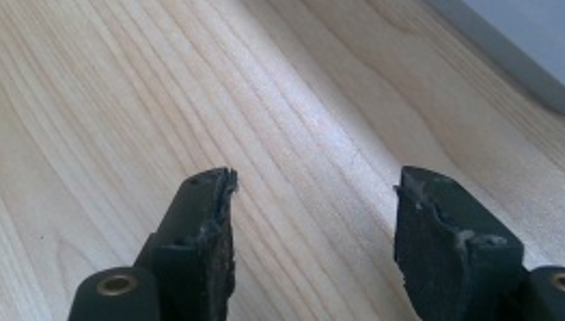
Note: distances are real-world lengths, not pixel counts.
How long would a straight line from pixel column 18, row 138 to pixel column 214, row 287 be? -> Just about 123 millimetres.
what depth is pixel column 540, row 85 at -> Its depth is about 129 millimetres.
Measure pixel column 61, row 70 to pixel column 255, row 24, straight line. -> 73 millimetres
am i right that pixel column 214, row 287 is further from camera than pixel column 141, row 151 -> No.
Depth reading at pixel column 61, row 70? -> Roughly 171 millimetres.
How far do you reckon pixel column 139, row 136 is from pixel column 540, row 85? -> Just about 121 millimetres.
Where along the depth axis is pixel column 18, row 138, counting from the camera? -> It's 166 millimetres away.
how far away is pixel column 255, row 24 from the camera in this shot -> Somewhere near 160 millimetres.
